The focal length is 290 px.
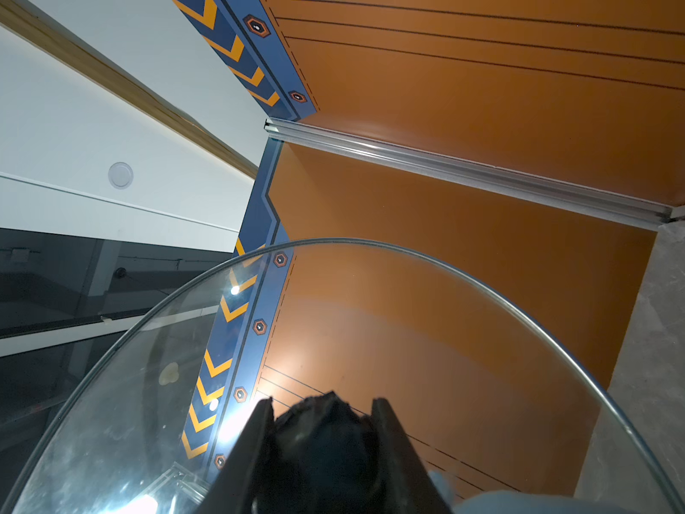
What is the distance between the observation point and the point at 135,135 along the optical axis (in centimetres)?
149.3

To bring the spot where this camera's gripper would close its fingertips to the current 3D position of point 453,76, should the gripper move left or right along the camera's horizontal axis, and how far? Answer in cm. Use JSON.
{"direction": "right", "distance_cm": 17.2}

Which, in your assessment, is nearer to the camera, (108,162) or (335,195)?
(335,195)

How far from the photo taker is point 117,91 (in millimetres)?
1329

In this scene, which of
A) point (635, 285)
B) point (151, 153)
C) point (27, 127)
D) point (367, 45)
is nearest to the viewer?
point (367, 45)

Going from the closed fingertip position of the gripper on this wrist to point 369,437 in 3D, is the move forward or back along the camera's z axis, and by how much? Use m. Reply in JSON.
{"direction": "back", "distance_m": 0.018}

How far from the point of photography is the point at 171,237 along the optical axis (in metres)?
1.98

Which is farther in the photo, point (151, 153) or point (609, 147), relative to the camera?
point (151, 153)

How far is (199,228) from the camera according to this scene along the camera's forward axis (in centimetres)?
220.2

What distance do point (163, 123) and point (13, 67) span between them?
2.138 ft

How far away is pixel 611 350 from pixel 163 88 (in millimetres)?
2093

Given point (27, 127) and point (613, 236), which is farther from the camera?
point (27, 127)

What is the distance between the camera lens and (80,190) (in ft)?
4.37

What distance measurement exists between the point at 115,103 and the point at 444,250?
1.66 meters

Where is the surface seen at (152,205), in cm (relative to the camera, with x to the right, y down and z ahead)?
(-120.7, -30.4, 173.6)

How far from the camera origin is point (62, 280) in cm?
189.3

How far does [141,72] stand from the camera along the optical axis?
1396 millimetres

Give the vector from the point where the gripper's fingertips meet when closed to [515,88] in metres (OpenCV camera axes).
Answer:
(0.255, -0.276, 0.334)

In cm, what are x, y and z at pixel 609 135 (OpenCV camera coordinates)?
(41.2, -17.6, 47.3)

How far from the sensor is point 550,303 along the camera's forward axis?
0.69 meters

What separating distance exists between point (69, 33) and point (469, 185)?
5.373ft

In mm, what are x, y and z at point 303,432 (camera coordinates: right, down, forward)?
(-11, 43, 77)

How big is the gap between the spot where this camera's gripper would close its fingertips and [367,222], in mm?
702

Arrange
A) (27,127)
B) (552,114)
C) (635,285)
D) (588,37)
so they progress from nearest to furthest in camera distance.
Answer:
(588,37) → (552,114) → (635,285) → (27,127)

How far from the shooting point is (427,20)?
0.36 m

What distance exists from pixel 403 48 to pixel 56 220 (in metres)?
1.70

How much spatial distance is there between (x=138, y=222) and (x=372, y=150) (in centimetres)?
163.5
